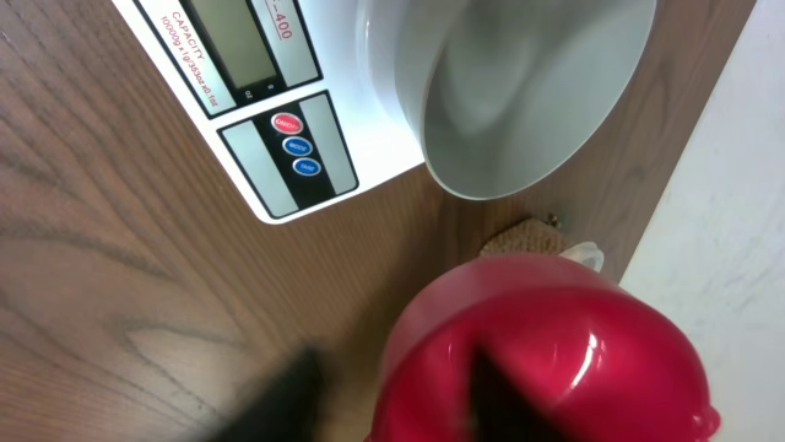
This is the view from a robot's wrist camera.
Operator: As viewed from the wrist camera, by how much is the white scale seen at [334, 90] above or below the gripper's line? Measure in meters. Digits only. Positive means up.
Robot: 0.045
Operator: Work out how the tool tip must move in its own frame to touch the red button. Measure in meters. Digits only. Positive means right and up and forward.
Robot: [-0.053, 0.030, 0.126]
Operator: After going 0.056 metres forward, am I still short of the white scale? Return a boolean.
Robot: True
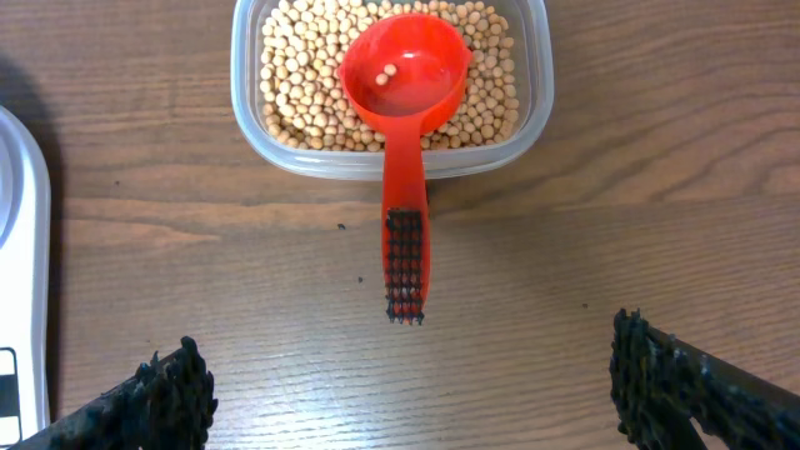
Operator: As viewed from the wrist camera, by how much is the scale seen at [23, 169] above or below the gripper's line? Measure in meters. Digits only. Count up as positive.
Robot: 0.002
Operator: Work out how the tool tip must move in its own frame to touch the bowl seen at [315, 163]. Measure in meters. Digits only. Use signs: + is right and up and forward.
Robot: [-0.039, 0.016, 0.117]
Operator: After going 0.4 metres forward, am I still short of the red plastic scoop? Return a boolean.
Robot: False
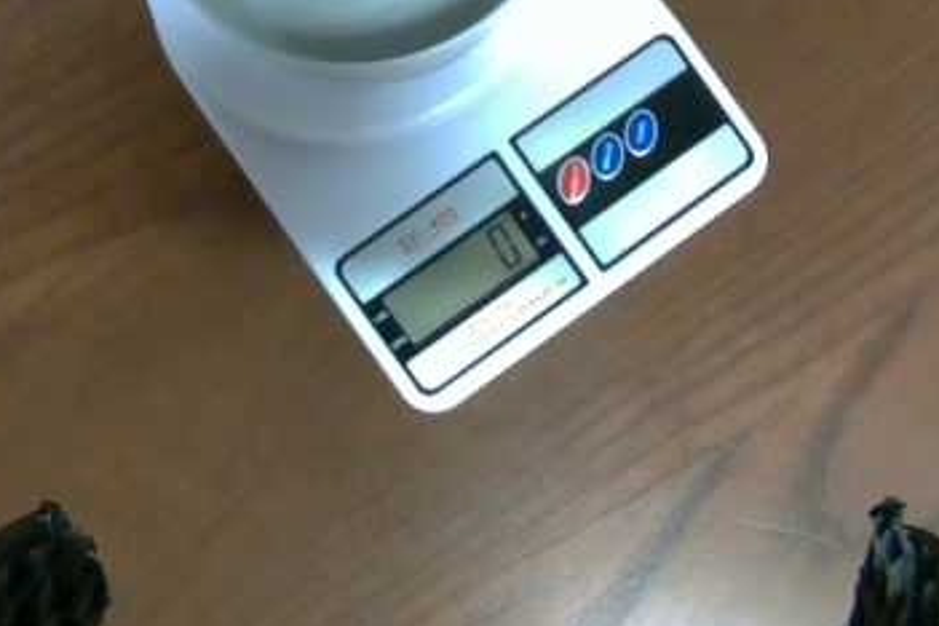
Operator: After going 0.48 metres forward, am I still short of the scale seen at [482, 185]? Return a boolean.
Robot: False
